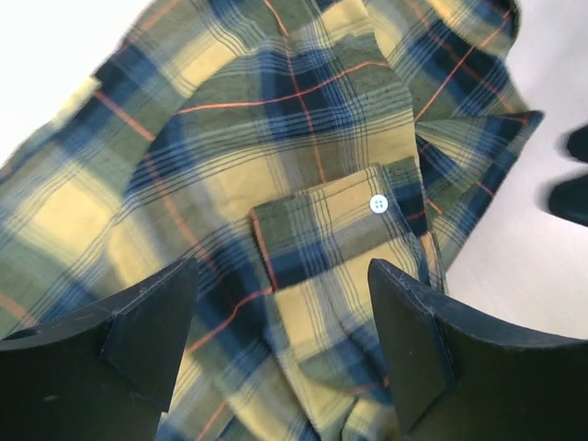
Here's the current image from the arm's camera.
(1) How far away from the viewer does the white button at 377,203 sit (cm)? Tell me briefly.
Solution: From the viewpoint of this photo, the white button at 377,203 is 24.2 centimetres away.
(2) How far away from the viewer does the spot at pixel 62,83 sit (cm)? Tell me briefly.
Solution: From the viewpoint of this photo, the spot at pixel 62,83 is 22.7 centimetres away.
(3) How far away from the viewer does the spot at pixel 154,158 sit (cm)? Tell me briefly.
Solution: From the viewpoint of this photo, the spot at pixel 154,158 is 21.6 centimetres away.
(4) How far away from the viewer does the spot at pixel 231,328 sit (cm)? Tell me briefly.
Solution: From the viewpoint of this photo, the spot at pixel 231,328 is 21.5 centimetres away.
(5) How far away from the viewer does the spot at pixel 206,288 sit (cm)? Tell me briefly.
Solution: From the viewpoint of this photo, the spot at pixel 206,288 is 20.9 centimetres away.
